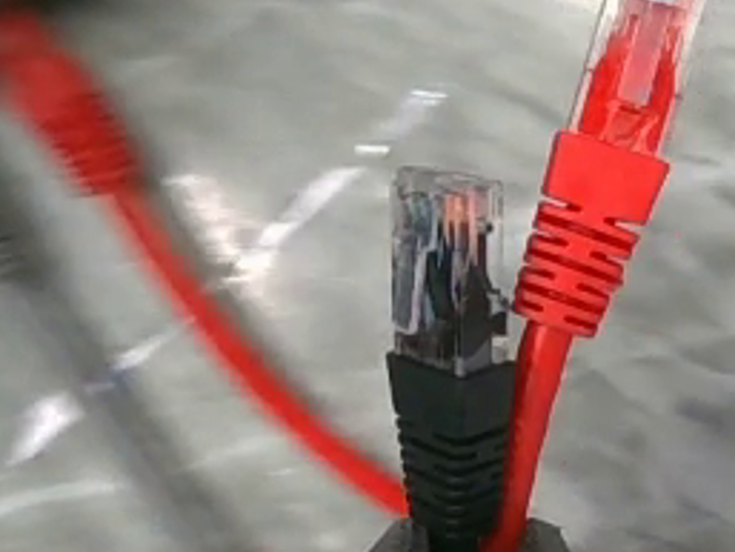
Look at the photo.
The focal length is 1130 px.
Out of the spot at pixel (530,258) and the spot at pixel (519,21), which one is the farther away?
the spot at pixel (519,21)

Checking: how far is the spot at pixel (273,67) from my camera right now?
21 centimetres

distance from camera to the spot at pixel (630,490)?
20 centimetres

please estimate depth for the spot at pixel (438,110)
20 centimetres

Is it the spot at pixel (92,70) or the spot at pixel (602,118) that's farther from the camera?
the spot at pixel (92,70)

